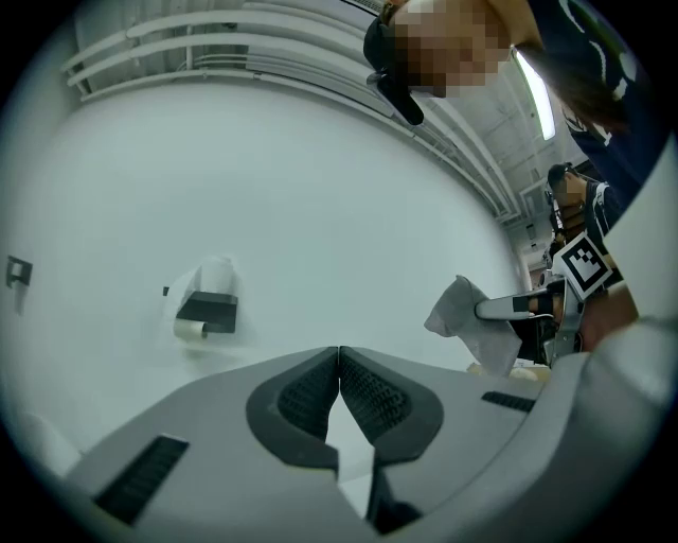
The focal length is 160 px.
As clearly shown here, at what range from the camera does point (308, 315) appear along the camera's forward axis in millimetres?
495

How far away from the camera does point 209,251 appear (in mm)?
423

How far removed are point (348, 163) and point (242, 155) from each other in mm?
538

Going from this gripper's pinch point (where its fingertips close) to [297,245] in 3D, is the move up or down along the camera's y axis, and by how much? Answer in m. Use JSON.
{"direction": "up", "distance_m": 0.141}

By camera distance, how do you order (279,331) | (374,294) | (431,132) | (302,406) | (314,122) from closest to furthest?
1. (302,406)
2. (279,331)
3. (374,294)
4. (314,122)
5. (431,132)

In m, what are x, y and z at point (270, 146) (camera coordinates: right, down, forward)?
(-0.336, -0.604, 0.631)

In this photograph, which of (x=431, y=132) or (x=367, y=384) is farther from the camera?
(x=431, y=132)

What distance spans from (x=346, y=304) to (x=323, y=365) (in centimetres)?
46.8

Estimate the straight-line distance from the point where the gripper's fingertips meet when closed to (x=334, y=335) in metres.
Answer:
0.43

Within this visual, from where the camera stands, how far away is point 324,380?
91 mm

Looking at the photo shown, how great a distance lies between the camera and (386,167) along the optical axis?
3.025 ft

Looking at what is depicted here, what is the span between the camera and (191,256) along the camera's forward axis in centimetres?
39.3

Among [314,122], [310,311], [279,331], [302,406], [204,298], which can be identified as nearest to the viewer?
[302,406]

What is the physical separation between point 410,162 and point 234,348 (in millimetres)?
1578

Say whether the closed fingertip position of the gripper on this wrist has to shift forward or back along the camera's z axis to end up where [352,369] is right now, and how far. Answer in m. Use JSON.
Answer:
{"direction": "back", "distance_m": 0.018}

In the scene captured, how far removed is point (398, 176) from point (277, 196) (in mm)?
814

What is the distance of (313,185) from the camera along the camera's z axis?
0.65 metres

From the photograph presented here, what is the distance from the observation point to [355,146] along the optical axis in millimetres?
874

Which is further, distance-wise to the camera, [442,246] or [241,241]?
[442,246]

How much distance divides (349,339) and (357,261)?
0.29 metres

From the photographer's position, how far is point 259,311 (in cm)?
44.3

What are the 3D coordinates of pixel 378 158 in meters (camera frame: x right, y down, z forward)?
(0.261, -0.748, 0.925)

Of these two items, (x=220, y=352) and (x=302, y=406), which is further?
(x=220, y=352)

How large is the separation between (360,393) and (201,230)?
62.0cm

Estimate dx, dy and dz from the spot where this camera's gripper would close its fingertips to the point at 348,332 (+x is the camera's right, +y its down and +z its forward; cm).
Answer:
(2.1, 15.9, 41.6)

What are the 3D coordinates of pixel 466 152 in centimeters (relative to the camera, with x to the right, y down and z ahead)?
(136.6, -127.6, 121.3)

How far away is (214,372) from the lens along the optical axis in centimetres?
34.2
